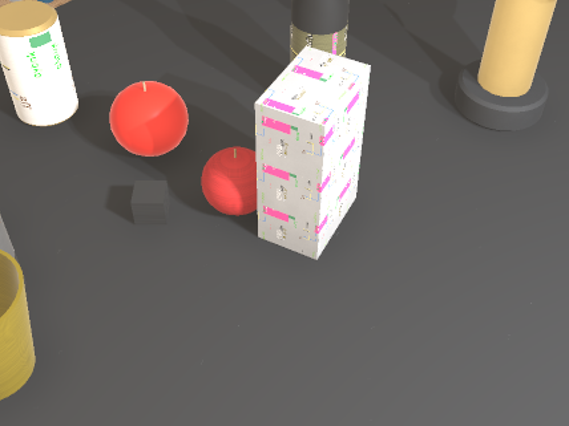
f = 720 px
the box at <309, 149> depth value (inches)	22.8
the spot at pixel <20, 279> distance from viewpoint (inches)	21.0
camera range to the spot at pixel <201, 98> (inches)	33.0
the spot at pixel <250, 345> vs the spot at pixel <473, 69> nearer	spot at pixel <250, 345>
